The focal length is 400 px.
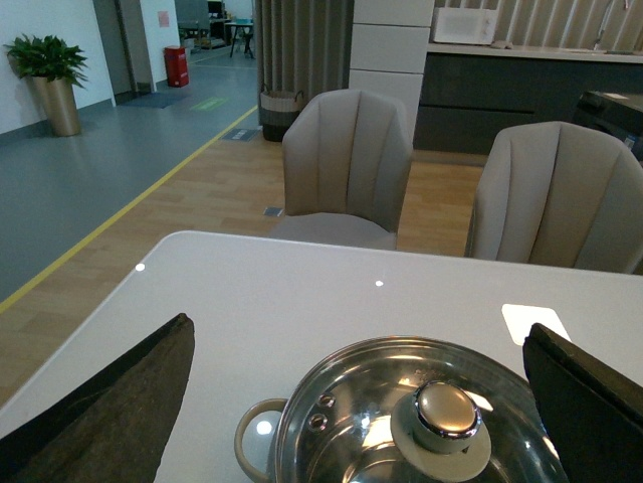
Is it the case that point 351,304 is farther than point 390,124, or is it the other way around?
point 390,124

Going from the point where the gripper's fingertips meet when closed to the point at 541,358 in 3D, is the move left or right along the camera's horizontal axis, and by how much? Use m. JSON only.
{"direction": "right", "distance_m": 0.043}

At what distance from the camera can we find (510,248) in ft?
3.709

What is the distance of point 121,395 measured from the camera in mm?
71

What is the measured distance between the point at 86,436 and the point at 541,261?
1.260 metres

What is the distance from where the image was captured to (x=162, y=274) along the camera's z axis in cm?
73.5

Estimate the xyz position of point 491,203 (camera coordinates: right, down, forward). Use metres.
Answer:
(0.459, -0.115, 1.072)

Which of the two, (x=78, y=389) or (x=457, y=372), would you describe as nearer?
(x=78, y=389)

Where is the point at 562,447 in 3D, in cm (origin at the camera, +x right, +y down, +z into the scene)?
(5.2, 4.3, 8.6)

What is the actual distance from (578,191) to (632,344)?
56.2cm

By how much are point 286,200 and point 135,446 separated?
1466mm

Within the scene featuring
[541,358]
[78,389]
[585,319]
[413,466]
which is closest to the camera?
[78,389]

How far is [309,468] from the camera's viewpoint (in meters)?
0.328

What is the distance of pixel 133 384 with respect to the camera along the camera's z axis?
0.242 feet

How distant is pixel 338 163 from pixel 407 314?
2.965 ft

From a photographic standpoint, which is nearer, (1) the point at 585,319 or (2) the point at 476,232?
(1) the point at 585,319

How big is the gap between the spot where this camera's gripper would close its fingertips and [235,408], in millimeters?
434

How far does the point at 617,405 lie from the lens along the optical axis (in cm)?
7.2

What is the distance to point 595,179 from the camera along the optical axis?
1.018 metres

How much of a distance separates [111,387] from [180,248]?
0.787 meters

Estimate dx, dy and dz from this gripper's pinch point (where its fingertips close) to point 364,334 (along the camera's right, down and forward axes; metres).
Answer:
(0.056, 0.111, 0.503)

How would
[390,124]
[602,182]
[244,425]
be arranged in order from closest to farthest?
[244,425] < [602,182] < [390,124]

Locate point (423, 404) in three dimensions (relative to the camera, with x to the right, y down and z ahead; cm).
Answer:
(7.0, 10.6, 27.1)

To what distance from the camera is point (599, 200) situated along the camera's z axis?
40.23 inches

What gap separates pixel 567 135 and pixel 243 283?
2.932 feet

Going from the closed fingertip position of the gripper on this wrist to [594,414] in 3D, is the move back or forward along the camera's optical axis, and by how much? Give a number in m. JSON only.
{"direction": "back", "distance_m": 0.024}

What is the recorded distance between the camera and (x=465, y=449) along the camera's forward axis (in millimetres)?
269
